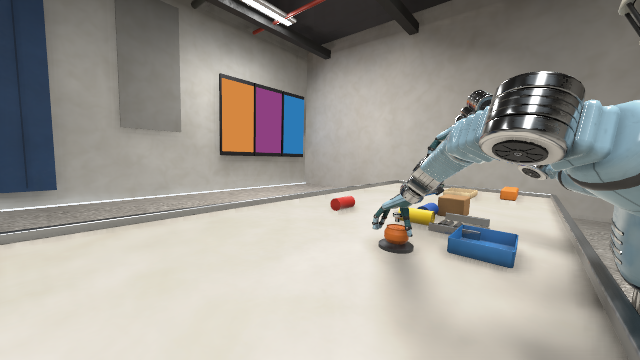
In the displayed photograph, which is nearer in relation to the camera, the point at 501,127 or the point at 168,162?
the point at 501,127

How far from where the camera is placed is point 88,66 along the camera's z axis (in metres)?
4.870

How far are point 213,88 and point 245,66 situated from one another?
130.6cm

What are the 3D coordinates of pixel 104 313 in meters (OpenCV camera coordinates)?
(-0.348, 0.216, 0.402)

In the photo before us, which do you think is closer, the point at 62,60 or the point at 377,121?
the point at 62,60

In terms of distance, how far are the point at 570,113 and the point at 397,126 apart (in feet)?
24.184

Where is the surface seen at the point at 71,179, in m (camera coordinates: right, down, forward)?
(-4.815, -0.010, 4.827)

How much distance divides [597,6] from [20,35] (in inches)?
399.40

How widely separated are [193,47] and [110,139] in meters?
2.967

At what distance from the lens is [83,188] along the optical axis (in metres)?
4.968

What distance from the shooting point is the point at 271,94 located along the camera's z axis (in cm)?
798.1

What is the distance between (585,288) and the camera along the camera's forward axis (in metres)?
0.531

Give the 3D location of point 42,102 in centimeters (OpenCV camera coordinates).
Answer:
(-485.7, -135.7, 436.1)

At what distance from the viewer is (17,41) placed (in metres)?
4.098

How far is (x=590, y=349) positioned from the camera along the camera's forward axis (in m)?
0.357

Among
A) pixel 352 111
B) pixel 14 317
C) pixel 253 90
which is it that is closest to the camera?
pixel 14 317

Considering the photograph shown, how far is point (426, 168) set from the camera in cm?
56.6

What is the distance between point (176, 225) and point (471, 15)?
7.652m

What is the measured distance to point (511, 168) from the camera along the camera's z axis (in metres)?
5.577

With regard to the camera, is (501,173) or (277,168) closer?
(501,173)

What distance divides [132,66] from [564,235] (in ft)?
23.373

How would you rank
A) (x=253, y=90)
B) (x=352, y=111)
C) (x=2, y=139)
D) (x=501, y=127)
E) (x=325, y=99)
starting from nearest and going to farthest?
(x=501, y=127)
(x=2, y=139)
(x=253, y=90)
(x=352, y=111)
(x=325, y=99)

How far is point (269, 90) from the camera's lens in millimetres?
7945
